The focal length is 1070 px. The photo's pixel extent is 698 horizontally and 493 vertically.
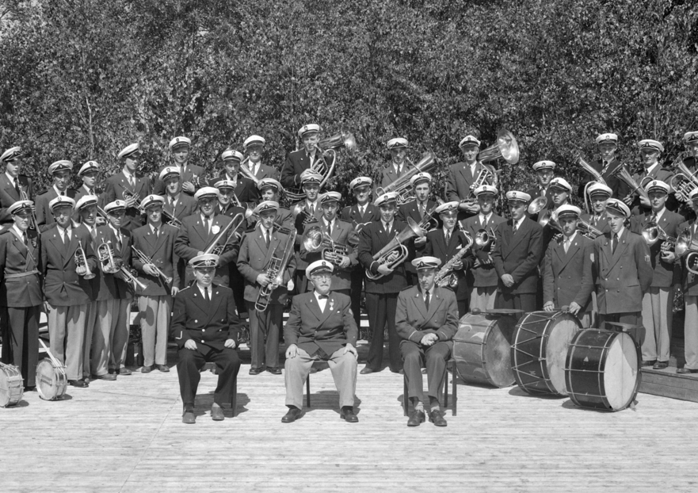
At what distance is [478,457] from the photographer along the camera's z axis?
945 centimetres

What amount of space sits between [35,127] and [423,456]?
13388 mm

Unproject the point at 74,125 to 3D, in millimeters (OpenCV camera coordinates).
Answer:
(-4980, -2190, 19392)

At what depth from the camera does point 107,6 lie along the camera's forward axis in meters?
21.6

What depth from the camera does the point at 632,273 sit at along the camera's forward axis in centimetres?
1217

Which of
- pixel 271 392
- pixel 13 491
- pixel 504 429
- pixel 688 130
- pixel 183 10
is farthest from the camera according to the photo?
pixel 183 10

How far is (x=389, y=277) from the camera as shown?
13.3 meters

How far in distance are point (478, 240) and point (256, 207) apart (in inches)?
113

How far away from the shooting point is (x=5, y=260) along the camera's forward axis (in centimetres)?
1216

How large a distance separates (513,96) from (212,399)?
10076 millimetres

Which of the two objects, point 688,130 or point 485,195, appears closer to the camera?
point 485,195

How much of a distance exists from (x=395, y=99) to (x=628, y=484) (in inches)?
447

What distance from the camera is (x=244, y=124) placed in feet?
55.9

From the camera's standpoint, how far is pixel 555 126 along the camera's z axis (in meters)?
17.8

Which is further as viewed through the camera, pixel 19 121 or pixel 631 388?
pixel 19 121

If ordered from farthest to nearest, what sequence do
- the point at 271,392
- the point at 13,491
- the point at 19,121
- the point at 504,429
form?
the point at 19,121 > the point at 271,392 > the point at 504,429 > the point at 13,491

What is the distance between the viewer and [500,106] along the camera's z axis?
64.6ft

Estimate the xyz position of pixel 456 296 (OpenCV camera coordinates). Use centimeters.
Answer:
(135, 62, 1340)

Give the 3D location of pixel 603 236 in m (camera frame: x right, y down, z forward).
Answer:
(2.97, -0.12, 12.43)

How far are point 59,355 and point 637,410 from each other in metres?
6.65

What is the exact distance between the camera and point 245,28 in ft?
62.6

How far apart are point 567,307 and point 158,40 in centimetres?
2467

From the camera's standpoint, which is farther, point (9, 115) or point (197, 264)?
point (9, 115)
